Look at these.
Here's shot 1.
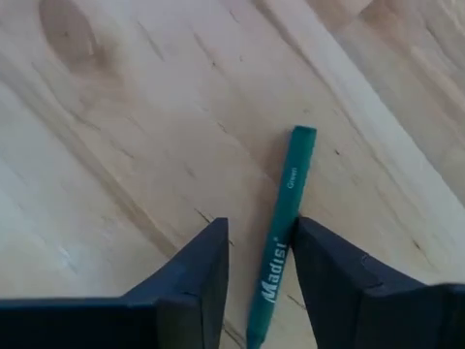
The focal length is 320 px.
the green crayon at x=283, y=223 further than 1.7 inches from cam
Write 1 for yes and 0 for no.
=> 1
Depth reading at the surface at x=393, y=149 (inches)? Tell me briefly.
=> Looks like 3.9 inches.
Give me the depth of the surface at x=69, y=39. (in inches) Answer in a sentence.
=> The surface at x=69, y=39 sits about 4.1 inches away.
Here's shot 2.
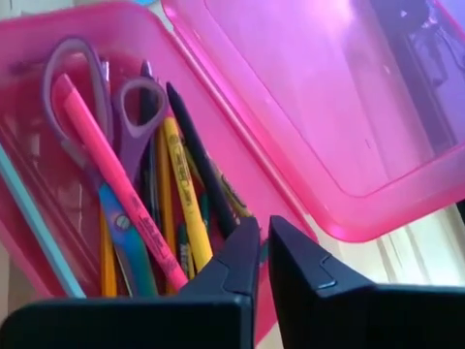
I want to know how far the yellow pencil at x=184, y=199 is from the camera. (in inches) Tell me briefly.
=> Around 6.6 inches.
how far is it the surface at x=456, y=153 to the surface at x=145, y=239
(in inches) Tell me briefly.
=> Looks like 6.3 inches.
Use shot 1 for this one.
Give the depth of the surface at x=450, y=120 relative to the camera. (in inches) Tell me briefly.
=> Roughly 3.8 inches.
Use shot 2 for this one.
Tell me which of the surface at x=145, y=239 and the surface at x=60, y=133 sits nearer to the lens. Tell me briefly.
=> Going with the surface at x=145, y=239.
